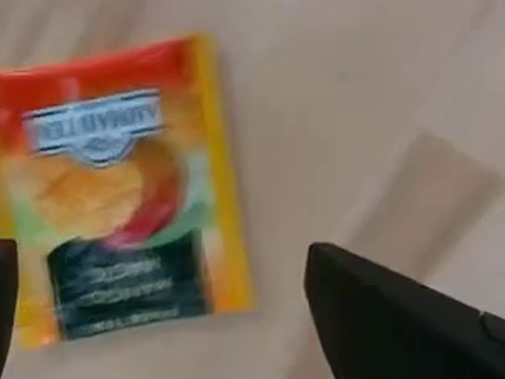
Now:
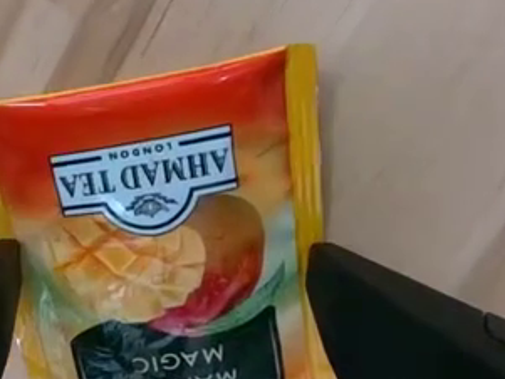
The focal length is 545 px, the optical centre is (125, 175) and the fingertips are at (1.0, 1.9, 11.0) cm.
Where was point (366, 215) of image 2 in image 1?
[268, 157]
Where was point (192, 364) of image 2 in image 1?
[137, 273]
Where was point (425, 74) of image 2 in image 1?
[318, 56]
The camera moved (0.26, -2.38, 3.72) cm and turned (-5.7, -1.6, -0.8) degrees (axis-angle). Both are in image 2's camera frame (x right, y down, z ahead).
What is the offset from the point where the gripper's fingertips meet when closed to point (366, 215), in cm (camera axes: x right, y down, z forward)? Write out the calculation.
Match in image 1: (268, 157)
Lens distortion: small
Corrected for the turn = (268, 157) rotated by (5.7, 1.6, 0.8) degrees = (286, 104)
Shift in y = 104 − 215 = -111 px
Pixels from centre = 104 − 175 = -71 px
Depth = (focal length × move down − pixels from centre × move ahead) / shift = (545 × (-2.38) − (-71) × 3.72) / (-111) = (-1297.1 − (-264.12)) / (-111) = -1032.98 / (-111) = 9.3 cm
Right of the camera = (x − centre x) × depth / focal length = (366 − 125) × 9.3 / 545 = 4.1 cm
Down from the camera = (y − centre y) × depth / focal length = (215 − 175) × 9.3 / 545 = 0.7 cm
From the fingertips = (right, down, depth) − fingertips = (4.1, 0.7, 9.3) − (1.0, 1.9, 11.0) = (3.1, -1.2, -1.7) cm
Between the fingers? maybe
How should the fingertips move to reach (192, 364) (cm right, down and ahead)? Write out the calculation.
Match in image 1: (137, 273)
Lens distortion: small
Corrected for the turn = (137, 273) rotated by (5.7, 1.6, 0.8) degrees = (151, 218)
Shift in y = 218 − 364 = -146 px
Pixels from centre = 218 − 175 = 43 px
Depth = (focal length × move down − pixels from centre × move ahead) / shift = (545 × (-2.38) − 43 × 3.72) / (-146) = (-1297.1 − 159.96) / (-146) = -1457.06 / (-146) = 10.0 cm
Right of the camera = (x − centre x) × depth / focal length = (192 − 125) × 10.0 / 545 = 1.2 cm
Down from the camera = (y − centre y) × depth / focal length = (364 − 175) × 10.0 / 545 = 3.5 cm
From the fingertips = (right, down, depth) − fingertips = (1.2, 3.5, 10.0) − (1.0, 1.9, 11.0) = (0.2, 1.6, -1.0) cm
Between the fingers? maybe
